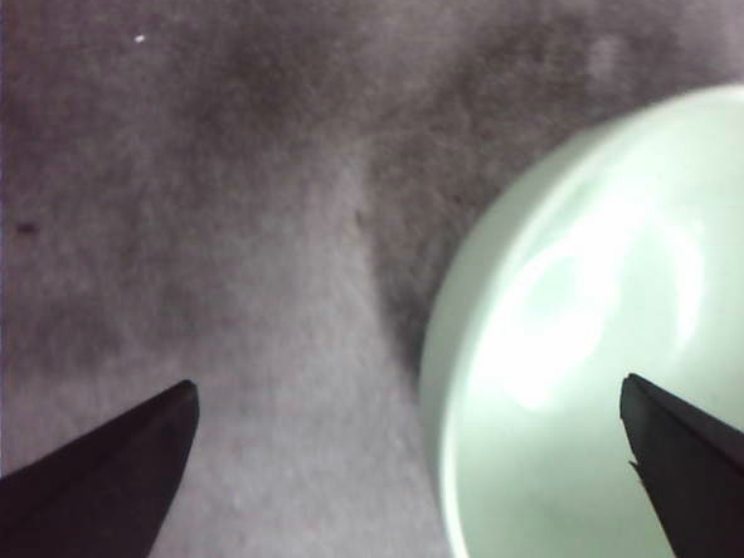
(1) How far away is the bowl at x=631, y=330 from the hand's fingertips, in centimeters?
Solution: 9 cm.
